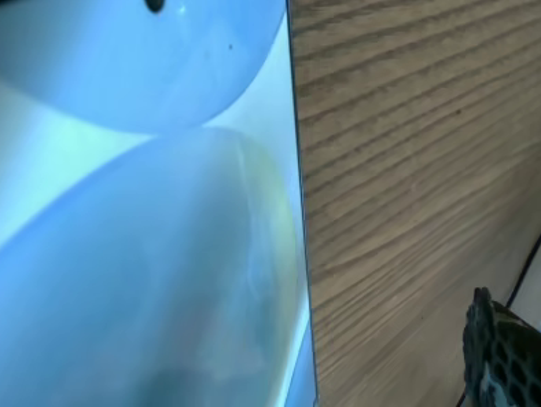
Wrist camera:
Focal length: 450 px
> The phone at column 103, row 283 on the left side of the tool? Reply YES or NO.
YES
